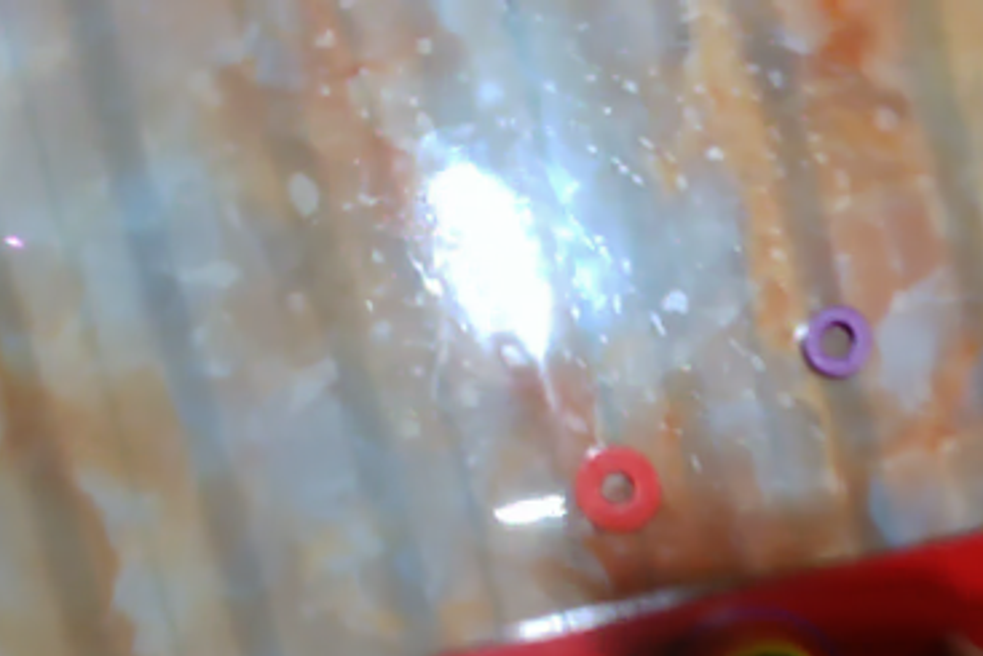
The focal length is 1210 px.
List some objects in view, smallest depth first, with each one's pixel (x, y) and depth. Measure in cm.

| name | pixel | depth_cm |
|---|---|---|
| purple ring | [845, 317] | 34.4 |
| red ring | [646, 499] | 34.8 |

